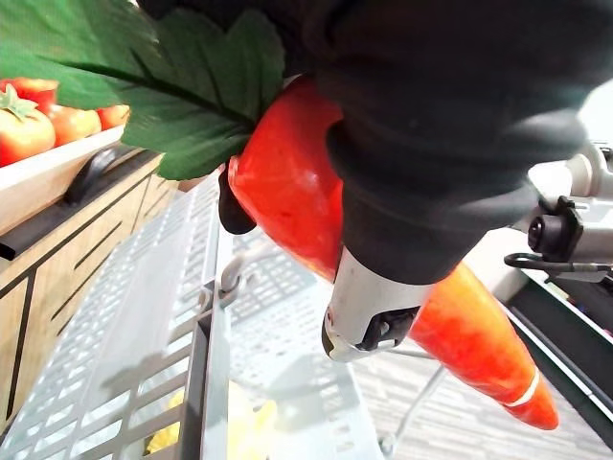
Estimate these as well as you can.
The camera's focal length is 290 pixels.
Comparing the green leaf near (144, 86) and the spot at (449, 286), the more distant object is the spot at (449, 286).
Measured from the camera, the spot at (420, 145) is 0.05 metres away.
Of the two, the spot at (519, 81) and the spot at (242, 78), the one nearest the camera is the spot at (519, 81).
Between the spot at (417, 219) and the spot at (165, 174), the one that comes first in depth is the spot at (417, 219).
In the real scene, the green leaf near (144, 86) and the spot at (417, 219) are separated by 0.07 metres, point to point.
The spot at (371, 174) has a depth from the camera of 0.06 metres.
A string stretched from the spot at (519, 81) to the spot at (371, 174) would measure 0.03 metres.
